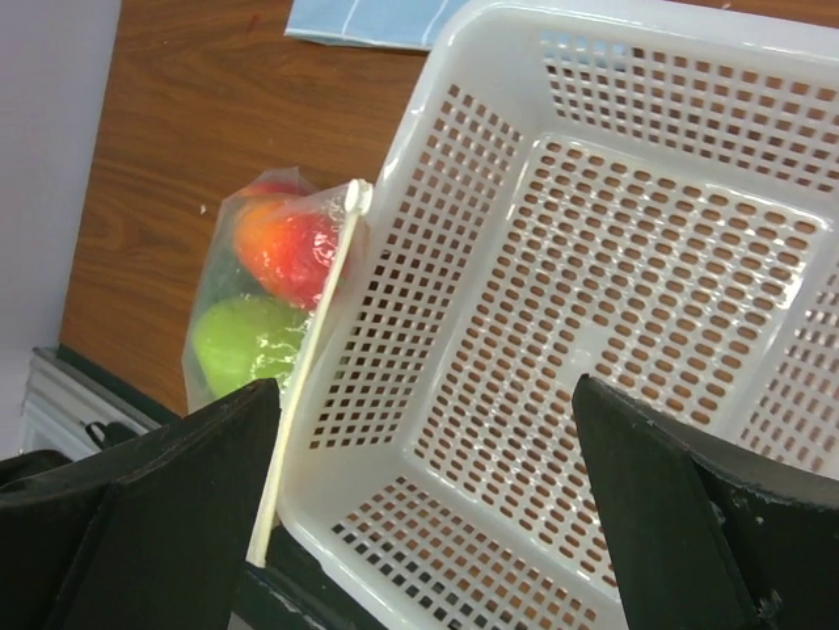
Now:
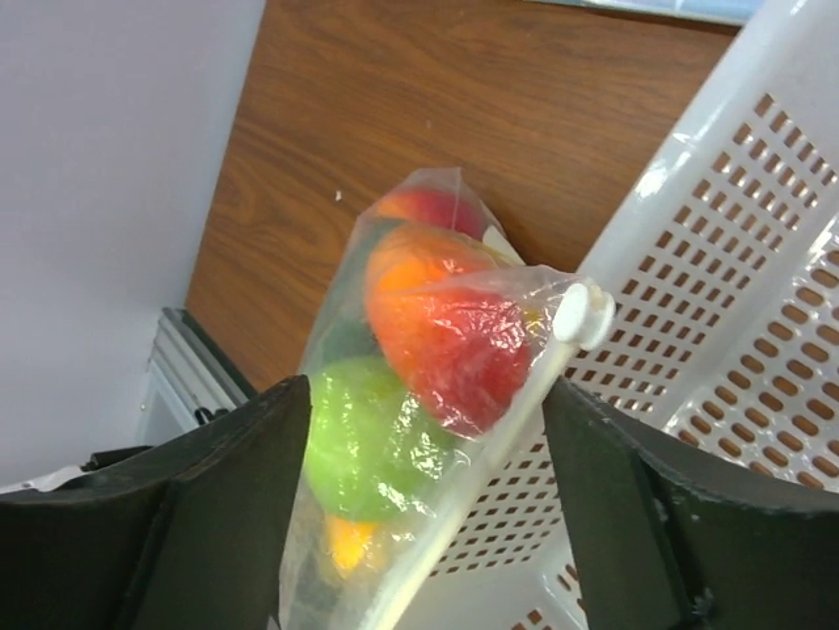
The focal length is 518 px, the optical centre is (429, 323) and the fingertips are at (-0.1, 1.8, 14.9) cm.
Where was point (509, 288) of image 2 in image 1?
[322, 200]
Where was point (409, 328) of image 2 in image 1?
[266, 240]
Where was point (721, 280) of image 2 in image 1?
[468, 205]
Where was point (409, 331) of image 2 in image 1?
[266, 242]
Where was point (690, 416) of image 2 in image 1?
[466, 329]
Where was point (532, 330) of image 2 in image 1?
[338, 218]
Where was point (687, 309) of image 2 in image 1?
[451, 225]
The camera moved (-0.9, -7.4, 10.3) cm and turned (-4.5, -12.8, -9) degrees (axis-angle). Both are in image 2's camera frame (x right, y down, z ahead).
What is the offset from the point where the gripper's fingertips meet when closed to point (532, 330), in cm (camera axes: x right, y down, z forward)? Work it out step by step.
In image 1: (338, 218)
Lens distortion: small
With the camera's turn undone = (338, 218) rotated by (4.5, 12.8, 9) degrees = (475, 172)
Parallax in y = 172 − 330 = -158 px
Pixels from centre = 172 − 323 = -151 px
Depth = (focal length × move down − pixels from centre × move ahead) / parallax = (518 × (-7.4) − (-151) × 10.3) / (-158) = (-3833.2 − (-1555.3)) / (-158) = -2277.9 / (-158) = 14.4 cm
Right of the camera = (x − centre x) × depth / focal length = (532 − 429) × 14.4 / 518 = 2.9 cm
Down from the camera = (y − centre y) × depth / focal length = (330 − 323) × 14.4 / 518 = 0.2 cm
From the fingertips = (right, down, depth) − fingertips = (2.9, 0.2, 14.4) − (-0.1, 1.8, 14.9) = (3.0, -1.6, -0.5) cm
If I closed now, would that point be between the fingertips? maybe
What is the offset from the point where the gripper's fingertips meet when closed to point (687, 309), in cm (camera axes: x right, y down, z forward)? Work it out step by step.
In image 1: (451, 225)
Lens distortion: small
With the camera's turn undone = (451, 225) rotated by (4.5, 12.8, 9) degrees = (591, 192)
Parallax in y = 192 − 309 = -117 px
Pixels from centre = 192 − 323 = -131 px
Depth = (focal length × move down − pixels from centre × move ahead) / parallax = (518 × (-7.4) − (-131) × 10.3) / (-117) = (-3833.2 − (-1349.3)) / (-117) = -2483.9 / (-117) = 21.2 cm
Right of the camera = (x − centre x) × depth / focal length = (687 − 429) × 21.2 / 518 = 10.6 cm
Down from the camera = (y − centre y) × depth / focal length = (309 − 323) × 21.2 / 518 = -0.6 cm
From the fingertips = (right, down, depth) − fingertips = (10.6, -0.6, 21.2) − (-0.1, 1.8, 14.9) = (10.7, -2.4, 6.3) cm
If I closed now, would that point be between the fingertips? no
